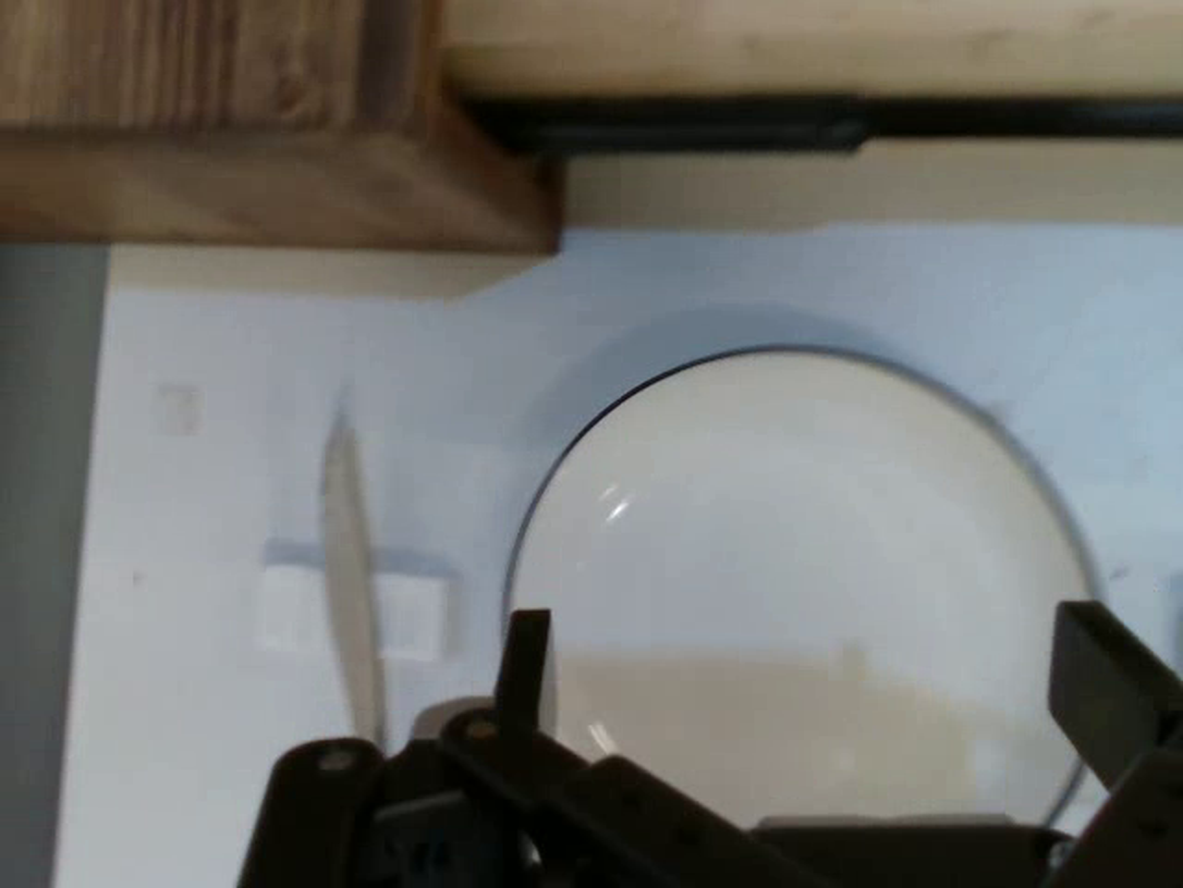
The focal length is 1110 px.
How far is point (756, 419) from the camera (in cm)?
37.6
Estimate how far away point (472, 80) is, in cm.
30.9
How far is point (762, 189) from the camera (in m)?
0.39
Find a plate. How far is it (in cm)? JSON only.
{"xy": [795, 557], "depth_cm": 37.6}
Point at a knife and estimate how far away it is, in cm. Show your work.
Position in the image: (350, 565)
Endpoints: (323, 577), (373, 572)
Size in the image = sqrt((373 - 323)**2 + (577 - 572)**2) = 50 px
True size ~ 1.9 cm
Depth = focal length * true size / size in the image = 1110 * 1.9 / 50 = 42.2 cm
